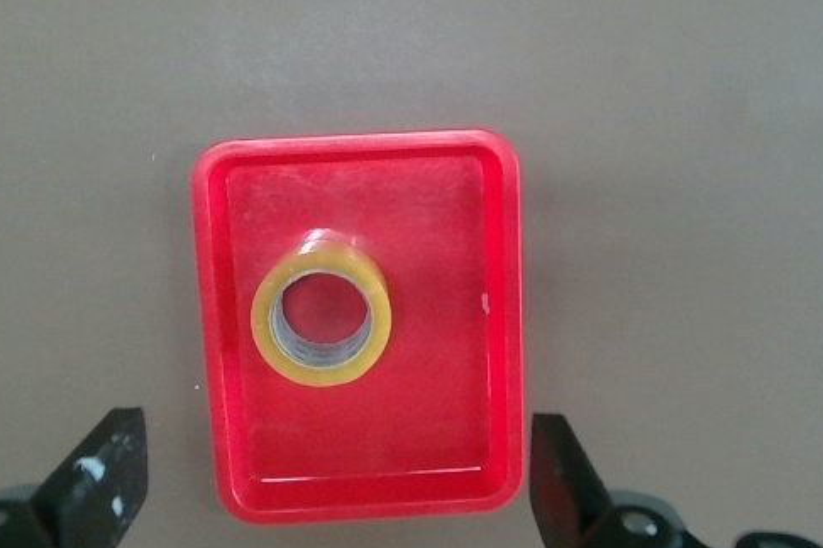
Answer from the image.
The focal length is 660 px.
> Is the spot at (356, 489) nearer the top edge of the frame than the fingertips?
no
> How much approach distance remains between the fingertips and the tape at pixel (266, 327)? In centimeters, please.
34.5 cm
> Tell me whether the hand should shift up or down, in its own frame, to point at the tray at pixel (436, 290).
down
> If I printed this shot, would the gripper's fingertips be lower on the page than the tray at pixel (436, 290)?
yes
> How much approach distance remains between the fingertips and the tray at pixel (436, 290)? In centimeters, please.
40.3 cm
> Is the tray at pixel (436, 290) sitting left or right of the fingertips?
right
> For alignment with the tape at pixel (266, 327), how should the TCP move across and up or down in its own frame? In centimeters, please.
left 8.2 cm; down 8.9 cm
